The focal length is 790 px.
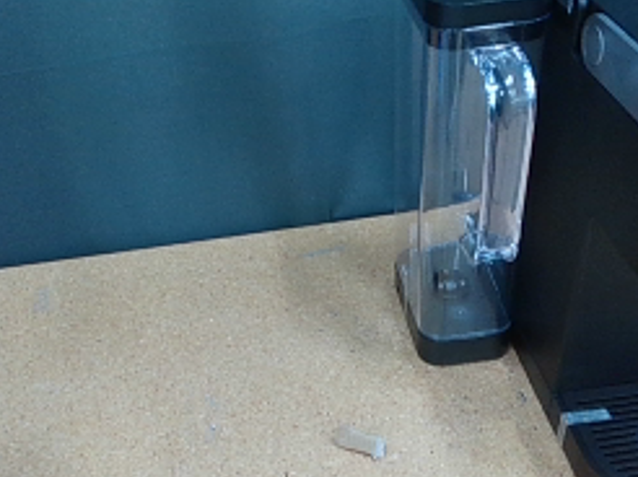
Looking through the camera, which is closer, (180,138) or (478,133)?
(478,133)

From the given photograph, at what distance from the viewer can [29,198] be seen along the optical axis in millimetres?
752

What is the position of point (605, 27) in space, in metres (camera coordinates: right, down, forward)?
(0.152, -0.112, 0.427)

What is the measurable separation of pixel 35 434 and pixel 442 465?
31.0 centimetres

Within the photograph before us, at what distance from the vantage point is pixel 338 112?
75.5cm

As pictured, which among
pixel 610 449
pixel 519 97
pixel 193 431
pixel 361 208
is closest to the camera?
pixel 519 97

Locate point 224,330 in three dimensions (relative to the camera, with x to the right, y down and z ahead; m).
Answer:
(-0.083, 0.080, 0.690)

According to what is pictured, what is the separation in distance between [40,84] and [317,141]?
25.6 centimetres

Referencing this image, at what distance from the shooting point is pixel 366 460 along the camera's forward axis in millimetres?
579

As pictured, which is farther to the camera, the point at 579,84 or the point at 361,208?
the point at 361,208

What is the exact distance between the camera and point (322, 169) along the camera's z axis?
78.7cm

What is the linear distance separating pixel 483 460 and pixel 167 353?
0.894ft

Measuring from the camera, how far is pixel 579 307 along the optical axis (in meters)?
0.529

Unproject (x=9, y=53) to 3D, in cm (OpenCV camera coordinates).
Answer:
(-26.1, -15.6, 67.3)

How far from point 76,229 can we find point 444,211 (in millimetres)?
397

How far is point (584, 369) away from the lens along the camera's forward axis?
56.8 centimetres

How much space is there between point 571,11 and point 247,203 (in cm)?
40.9

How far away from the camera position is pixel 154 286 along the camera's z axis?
74.1cm

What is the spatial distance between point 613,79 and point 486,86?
0.068 meters

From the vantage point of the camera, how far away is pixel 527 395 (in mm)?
619

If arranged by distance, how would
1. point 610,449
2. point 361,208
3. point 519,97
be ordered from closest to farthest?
point 519,97 < point 610,449 < point 361,208

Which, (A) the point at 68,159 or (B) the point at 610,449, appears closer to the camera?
(B) the point at 610,449

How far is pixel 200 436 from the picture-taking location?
60.1 cm
